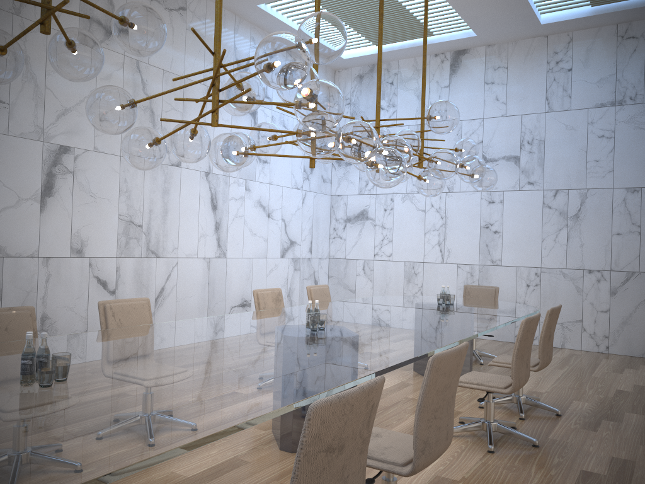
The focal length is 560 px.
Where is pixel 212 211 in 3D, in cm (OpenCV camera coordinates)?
(-163, -45, 828)

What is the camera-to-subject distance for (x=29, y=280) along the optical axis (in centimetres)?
595

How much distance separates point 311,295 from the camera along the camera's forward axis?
262 inches

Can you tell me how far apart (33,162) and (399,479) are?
16.1 ft

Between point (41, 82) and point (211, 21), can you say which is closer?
point (41, 82)

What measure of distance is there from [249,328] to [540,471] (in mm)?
2238

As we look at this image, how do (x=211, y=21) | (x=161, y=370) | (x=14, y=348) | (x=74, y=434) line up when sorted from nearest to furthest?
(x=74, y=434), (x=161, y=370), (x=14, y=348), (x=211, y=21)

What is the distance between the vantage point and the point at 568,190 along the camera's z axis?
28.9 ft

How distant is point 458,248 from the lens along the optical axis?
9.71 metres

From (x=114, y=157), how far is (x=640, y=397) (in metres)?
6.51

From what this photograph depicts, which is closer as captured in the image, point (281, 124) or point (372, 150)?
point (372, 150)

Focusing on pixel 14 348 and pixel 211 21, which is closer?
pixel 14 348

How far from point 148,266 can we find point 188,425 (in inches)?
225

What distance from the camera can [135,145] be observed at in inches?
137

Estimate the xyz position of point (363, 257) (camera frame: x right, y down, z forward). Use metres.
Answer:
(0.79, 0.30, 10.69)

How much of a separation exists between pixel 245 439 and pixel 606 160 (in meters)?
7.08

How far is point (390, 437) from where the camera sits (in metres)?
2.98

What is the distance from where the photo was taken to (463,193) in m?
9.69

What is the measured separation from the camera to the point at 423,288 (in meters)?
10.0

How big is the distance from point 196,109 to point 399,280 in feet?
15.6

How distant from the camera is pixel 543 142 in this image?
9.01 metres

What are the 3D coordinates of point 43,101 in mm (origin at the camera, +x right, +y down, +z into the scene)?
(-3014, -1515, 6040)

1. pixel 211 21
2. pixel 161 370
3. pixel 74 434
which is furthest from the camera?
pixel 211 21
